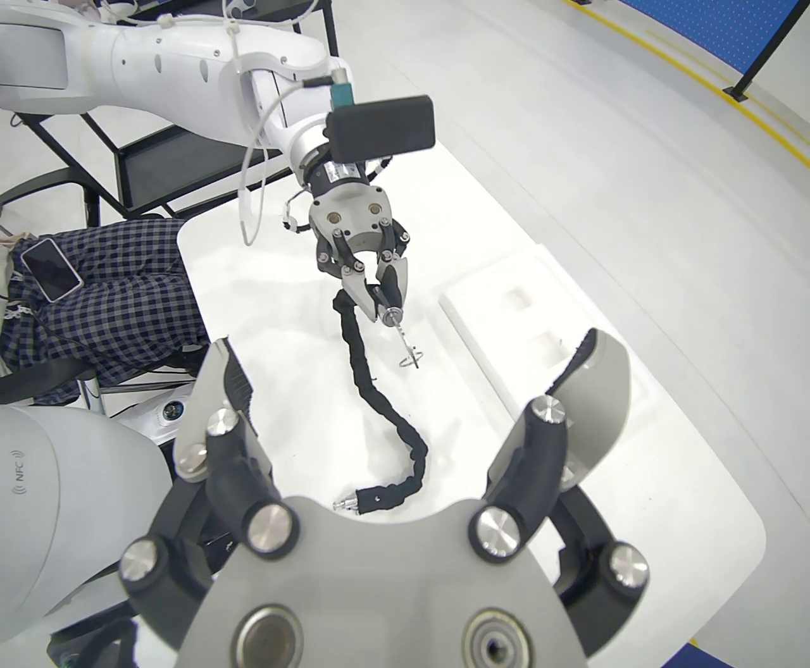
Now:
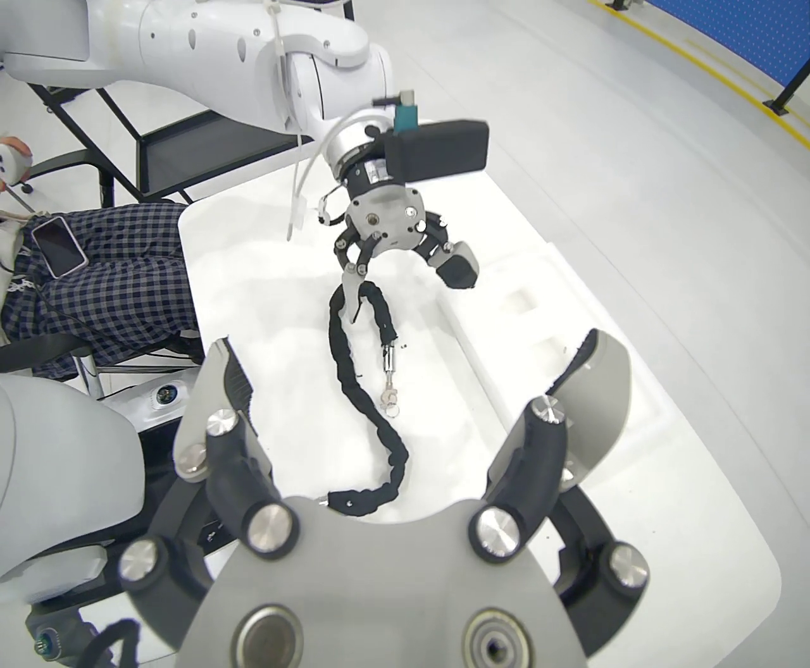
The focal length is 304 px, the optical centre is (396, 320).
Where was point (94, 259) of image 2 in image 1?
[89, 279]
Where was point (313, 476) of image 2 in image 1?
[337, 475]
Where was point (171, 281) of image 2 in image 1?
[173, 298]
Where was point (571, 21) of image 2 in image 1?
[538, 17]
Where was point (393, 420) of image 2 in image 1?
[410, 418]
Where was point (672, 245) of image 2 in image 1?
[644, 232]
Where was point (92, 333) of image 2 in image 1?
[95, 355]
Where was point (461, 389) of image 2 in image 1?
[469, 384]
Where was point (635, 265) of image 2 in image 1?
[611, 254]
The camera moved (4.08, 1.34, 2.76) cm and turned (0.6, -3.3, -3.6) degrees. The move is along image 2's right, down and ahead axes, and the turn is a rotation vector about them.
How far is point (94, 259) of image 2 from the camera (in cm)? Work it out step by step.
Same point in image 1: (89, 279)
Lens distortion: too large to triangulate
Depth by eye: about 63.3 cm
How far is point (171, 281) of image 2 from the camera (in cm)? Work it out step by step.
Same point in image 1: (173, 298)
Lens distortion: small
With the camera's turn undone = (173, 298) rotated by (-0.6, 3.3, 3.6) degrees = (201, 289)
Parallax in x = 201 - 171 = 30 px
Pixels from centre = 201 - 396 = -195 px
Depth = (focal length * move right - pixels from centre * move ahead) / parallax = (304 * 4.08 - (-195) * 2.76) / 30 = (1240.32 - (-538.2)) / 30 = 1778.52 / 30 = 59.3 cm
